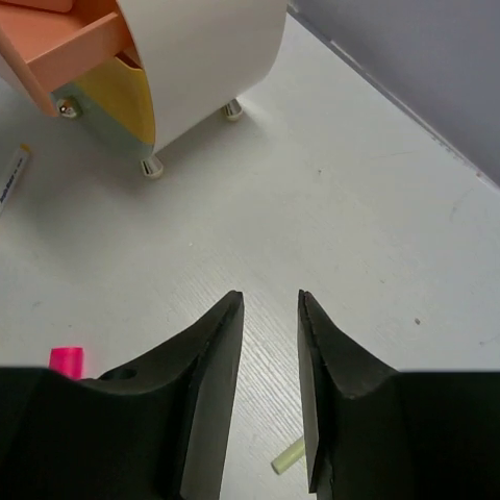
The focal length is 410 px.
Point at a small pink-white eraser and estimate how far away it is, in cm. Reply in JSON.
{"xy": [65, 358], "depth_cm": 34.7}
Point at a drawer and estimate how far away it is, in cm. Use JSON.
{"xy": [49, 49], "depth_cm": 24.5}
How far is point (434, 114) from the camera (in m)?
0.57
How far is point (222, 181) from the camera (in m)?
0.47
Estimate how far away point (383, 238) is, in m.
0.47
